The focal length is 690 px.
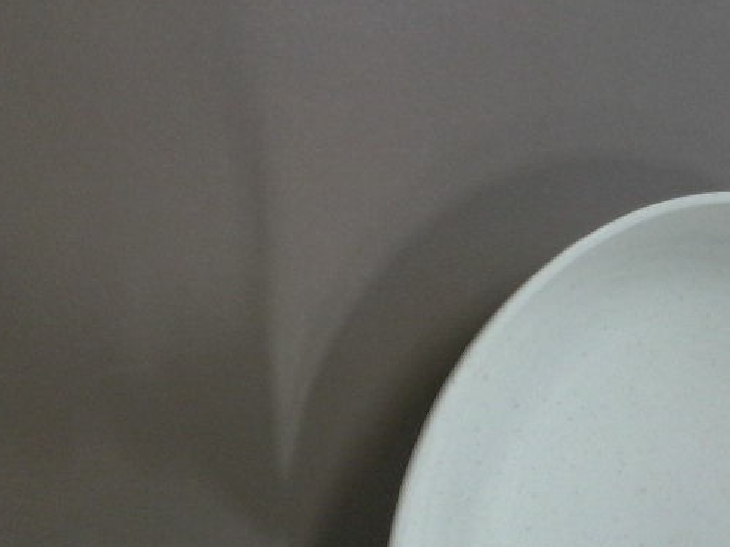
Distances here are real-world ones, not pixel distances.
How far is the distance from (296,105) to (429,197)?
1.67 inches

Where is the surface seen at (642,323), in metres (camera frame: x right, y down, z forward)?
(0.078, 0.014, 0.196)

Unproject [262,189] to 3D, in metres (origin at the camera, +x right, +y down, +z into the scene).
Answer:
(-0.025, -0.021, 0.169)

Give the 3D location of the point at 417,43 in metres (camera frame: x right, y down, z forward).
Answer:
(0.014, -0.061, 0.182)

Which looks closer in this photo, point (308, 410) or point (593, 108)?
point (308, 410)

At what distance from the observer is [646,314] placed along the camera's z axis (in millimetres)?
196

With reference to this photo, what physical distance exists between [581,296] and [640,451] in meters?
0.050

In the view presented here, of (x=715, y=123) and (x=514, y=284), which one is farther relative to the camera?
(x=715, y=123)

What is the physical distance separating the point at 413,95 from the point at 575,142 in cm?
5.1

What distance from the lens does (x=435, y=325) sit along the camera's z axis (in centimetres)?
18.4

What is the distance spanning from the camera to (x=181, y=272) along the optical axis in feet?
0.534

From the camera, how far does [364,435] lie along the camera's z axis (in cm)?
17.8

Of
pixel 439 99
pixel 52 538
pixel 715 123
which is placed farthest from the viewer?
pixel 715 123

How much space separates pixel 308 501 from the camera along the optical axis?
17.3 centimetres

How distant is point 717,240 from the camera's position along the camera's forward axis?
191 mm

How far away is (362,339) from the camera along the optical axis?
0.178 m

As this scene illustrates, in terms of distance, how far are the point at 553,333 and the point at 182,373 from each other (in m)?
0.096

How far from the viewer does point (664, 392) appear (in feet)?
0.655

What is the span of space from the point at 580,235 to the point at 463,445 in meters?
0.069

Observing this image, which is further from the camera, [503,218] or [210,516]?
[503,218]

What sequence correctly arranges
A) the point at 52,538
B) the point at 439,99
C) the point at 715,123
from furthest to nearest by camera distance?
the point at 715,123 → the point at 439,99 → the point at 52,538

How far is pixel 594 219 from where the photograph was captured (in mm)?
200

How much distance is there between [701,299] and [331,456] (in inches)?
4.53
